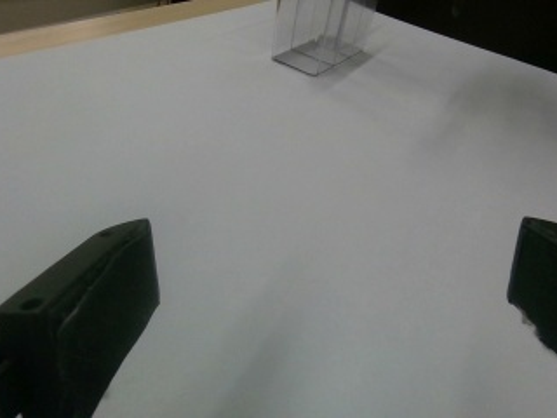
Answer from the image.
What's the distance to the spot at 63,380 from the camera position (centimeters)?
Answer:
6.1 cm
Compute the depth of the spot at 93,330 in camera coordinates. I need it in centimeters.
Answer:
6.8 cm
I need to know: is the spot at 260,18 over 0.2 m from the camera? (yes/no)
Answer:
Yes
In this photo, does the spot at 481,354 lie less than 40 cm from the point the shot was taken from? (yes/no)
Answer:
Yes
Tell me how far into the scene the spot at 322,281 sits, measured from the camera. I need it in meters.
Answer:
0.208 m
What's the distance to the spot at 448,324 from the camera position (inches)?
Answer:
7.8 in
